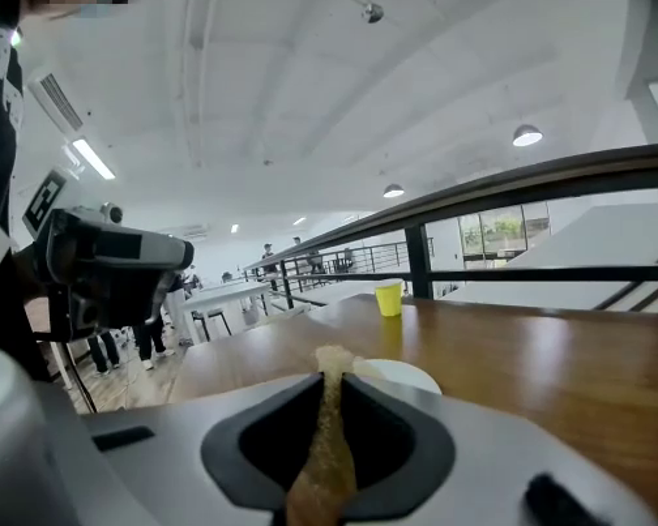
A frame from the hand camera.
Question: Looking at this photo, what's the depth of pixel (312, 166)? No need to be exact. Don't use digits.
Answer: Four hundred thirty-six centimetres.

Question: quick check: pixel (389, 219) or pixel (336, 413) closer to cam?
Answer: Pixel (336, 413).

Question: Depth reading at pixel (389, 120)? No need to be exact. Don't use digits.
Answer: Three hundred forty-six centimetres.

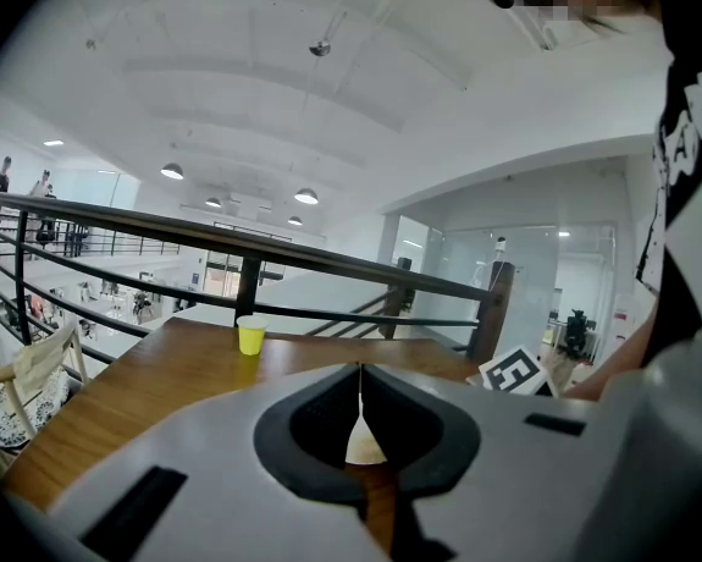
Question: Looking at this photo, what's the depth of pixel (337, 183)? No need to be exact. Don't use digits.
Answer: Four hundred thirty-three centimetres.

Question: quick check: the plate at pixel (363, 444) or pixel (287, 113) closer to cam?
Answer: The plate at pixel (363, 444).

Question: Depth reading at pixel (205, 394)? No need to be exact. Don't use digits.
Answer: Twenty-three centimetres.

